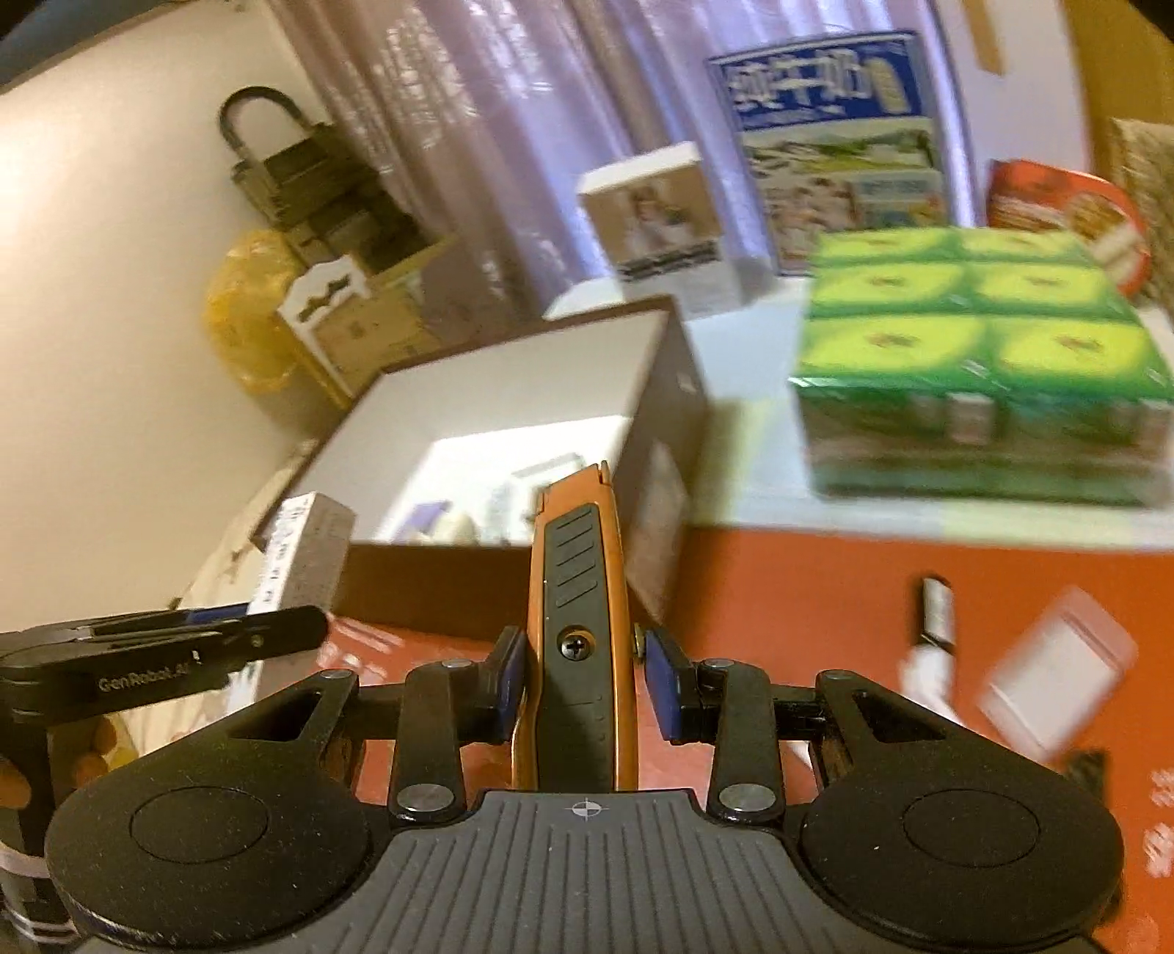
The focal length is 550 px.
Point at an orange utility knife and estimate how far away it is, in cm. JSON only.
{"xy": [577, 723], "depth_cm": 11.7}
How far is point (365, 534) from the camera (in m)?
0.548
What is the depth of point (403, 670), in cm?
41.1
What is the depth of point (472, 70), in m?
1.244
